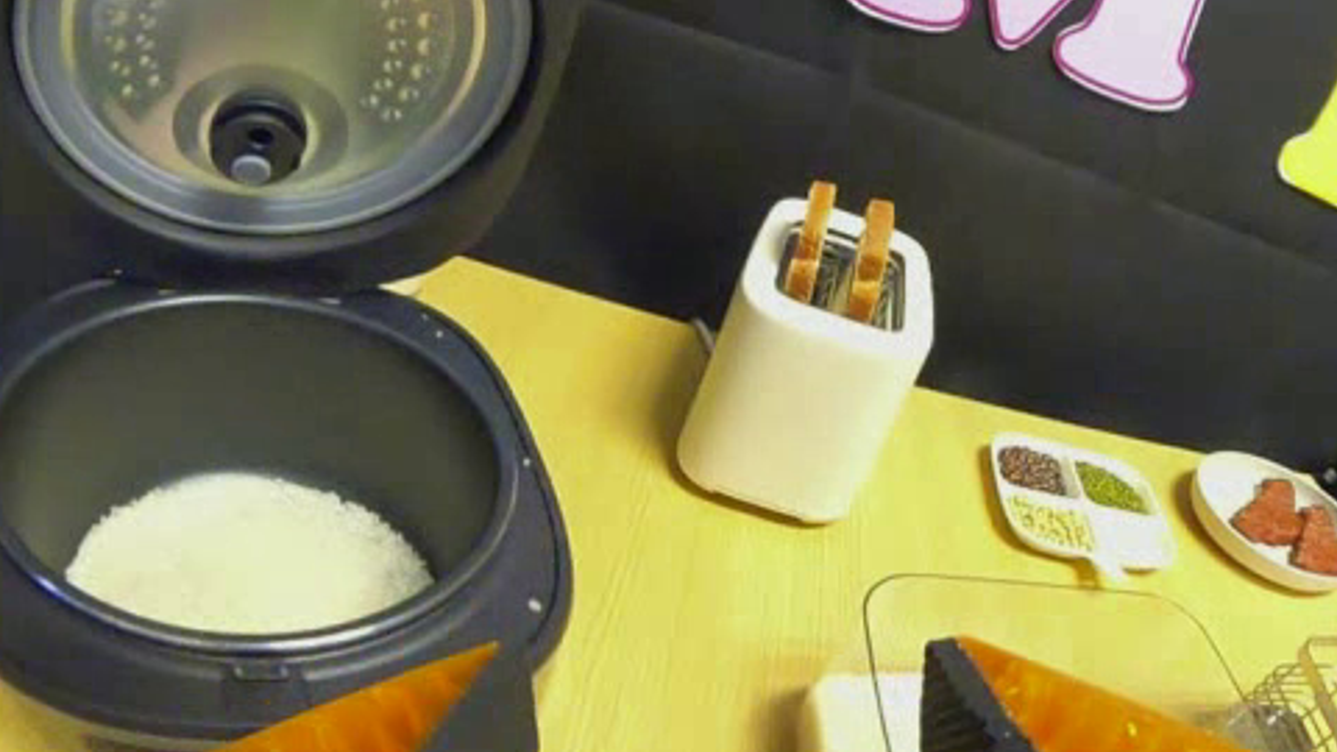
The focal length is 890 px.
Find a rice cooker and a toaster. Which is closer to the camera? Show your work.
Rice cooker: pixel (243, 505), depth ≈ 36.6 cm
Toaster: pixel (806, 363), depth ≈ 51.7 cm
Comparison: 36.6 < 51.7
Closer to the camera: rice cooker
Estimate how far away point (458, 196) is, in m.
0.385
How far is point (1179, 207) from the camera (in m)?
0.814
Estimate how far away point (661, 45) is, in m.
0.761
